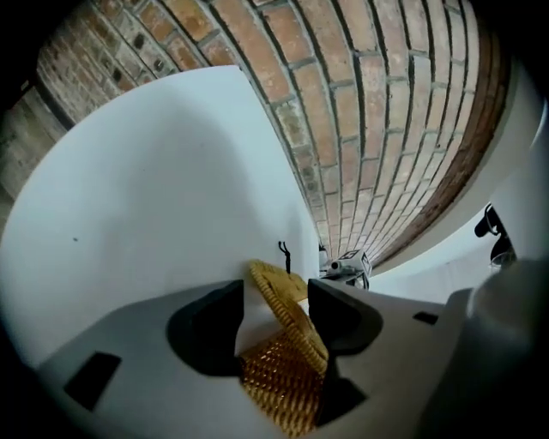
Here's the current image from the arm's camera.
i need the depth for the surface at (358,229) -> Roughly 541 mm.
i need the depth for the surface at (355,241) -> Roughly 651 mm.
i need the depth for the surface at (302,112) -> Roughly 209 mm.
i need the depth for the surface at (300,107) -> Roughly 201 mm.
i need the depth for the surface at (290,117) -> Roughly 219 mm.
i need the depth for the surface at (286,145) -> Roughly 275 mm.
